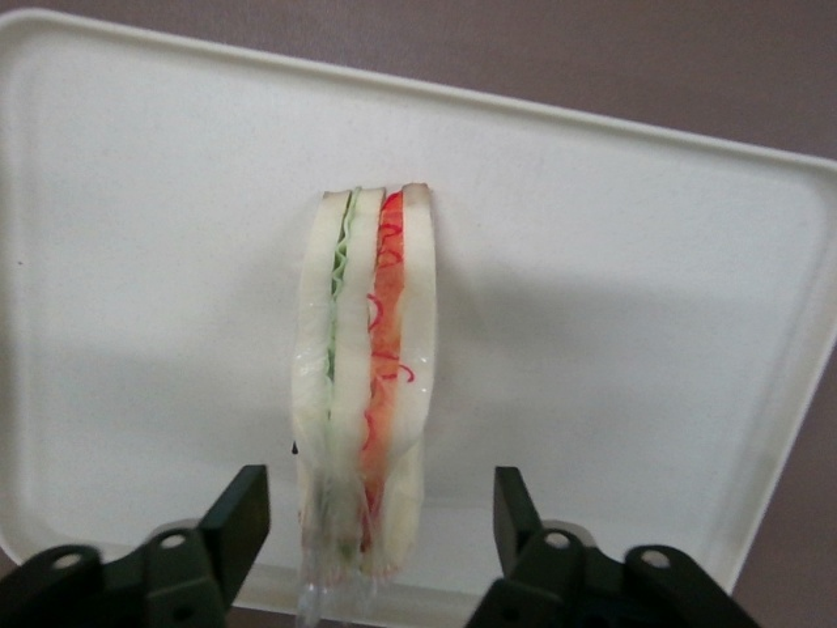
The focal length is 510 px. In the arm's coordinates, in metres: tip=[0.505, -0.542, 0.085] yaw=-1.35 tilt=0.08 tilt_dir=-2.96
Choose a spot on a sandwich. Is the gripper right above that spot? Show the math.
Sandwich: pixel (362, 393)
Where the gripper would land: (385, 471)
Offset right in the image ≈ -0.007 m
Offset up in the image ≈ 0.026 m
Image right, in the arm's axes = (cos(yaw), sin(yaw)) = (cos(-1.35), sin(-1.35)) = (0.219, -0.976)
Image up, in the arm's axes = (-sin(yaw), cos(yaw)) = (0.976, 0.219)
Move = offset right × image right + offset up × image up = -0.007 × (0.219, -0.976) + 0.026 × (0.976, 0.219) = (0.024, 0.013) m
Target = tip + move = (0.505, -0.542) + (0.024, 0.013) = (0.529, -0.529) m
Distance to move = √(0.024² + 0.013²) = 0.027 m
Lined up (within 0.02 m)? 0.027 ≥ 0.02, so no
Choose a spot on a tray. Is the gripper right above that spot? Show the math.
Tray: pixel (629, 301)
Where the gripper would land: (385, 471)
Offset right in the image ≈ 0.108 m
Offset up in the image ≈ 0.041 m
Image right, in the arm's axes = (cos(yaw), sin(yaw)) = (cos(-1.35), sin(-1.35)) = (0.219, -0.976)
Image up, in the arm's axes = (-sin(yaw), cos(yaw)) = (0.976, 0.219)
Move = offset right × image right + offset up × image up = 0.108 × (0.219, -0.976) + 0.041 × (0.976, 0.219) = (0.064, -0.096) m
Target = tip + move = (0.505, -0.542) + (0.064, -0.096) = (0.569, -0.638) m
Distance to move = √(0.064² + (-0.096)²) = 0.115 m
Lined up (within 0.02 m)? 0.115 ≥ 0.02, so no
